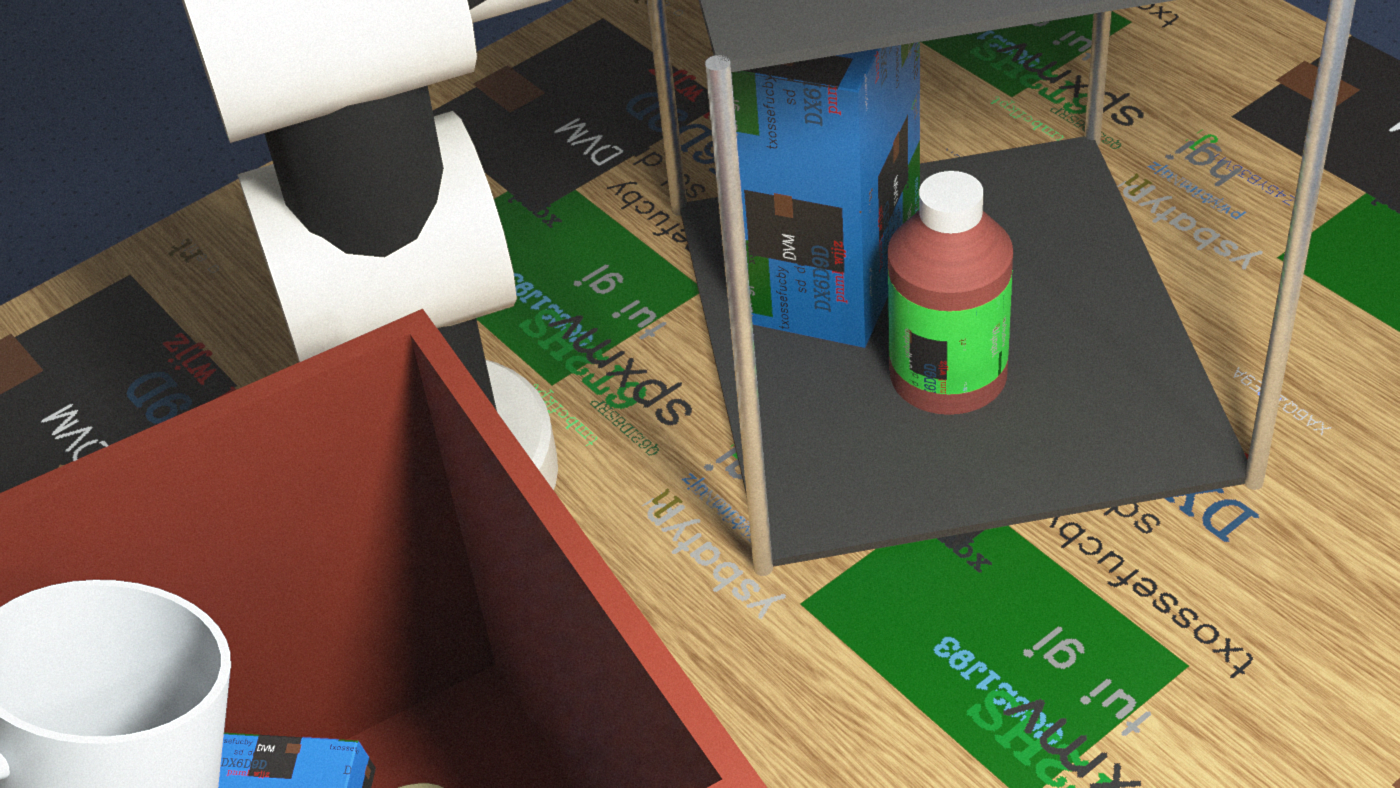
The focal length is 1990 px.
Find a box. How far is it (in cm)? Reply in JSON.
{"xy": [827, 185], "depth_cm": 97.3}
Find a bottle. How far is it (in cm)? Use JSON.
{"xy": [949, 299], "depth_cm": 95.1}
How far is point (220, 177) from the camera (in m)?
2.526
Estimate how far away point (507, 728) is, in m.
0.901
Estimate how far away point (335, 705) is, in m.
0.885
